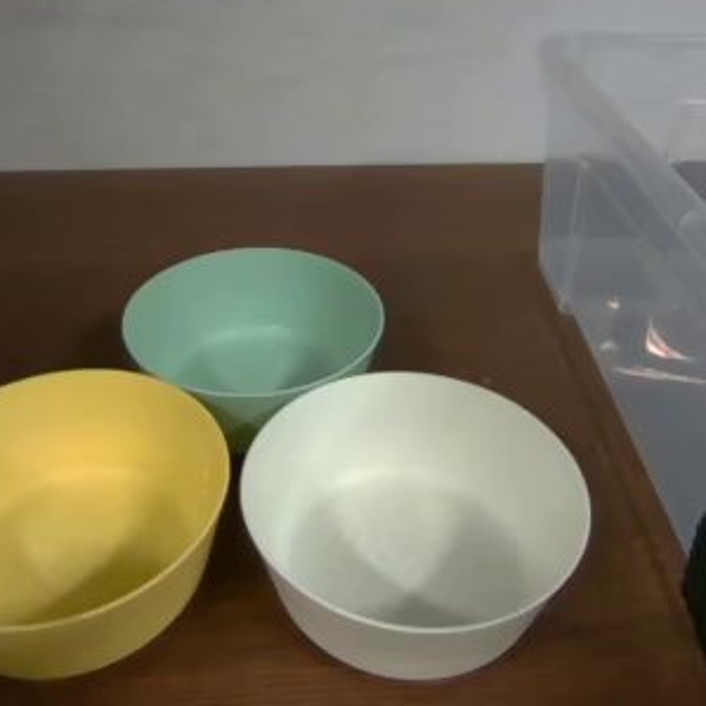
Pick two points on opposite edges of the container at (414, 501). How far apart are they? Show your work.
True span ≈ 11.6 cm
Edge pixels: (299, 624), (516, 407)
Span in the image = √((516 − 299)² + (624 − 407)²) = 307 px
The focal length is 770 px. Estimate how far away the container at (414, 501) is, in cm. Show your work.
Depth = focal length × true span ÷ span in the image = 770 × 11.6 ÷ 307 = 29.1 cm
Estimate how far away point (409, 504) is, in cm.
31.6
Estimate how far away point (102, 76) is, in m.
0.579
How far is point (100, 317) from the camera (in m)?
0.439
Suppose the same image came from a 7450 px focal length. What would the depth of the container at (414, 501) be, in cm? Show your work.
Depth = focal length × true span ÷ span in the image = 7450 × 11.6 ÷ 307 = 281.5 cm
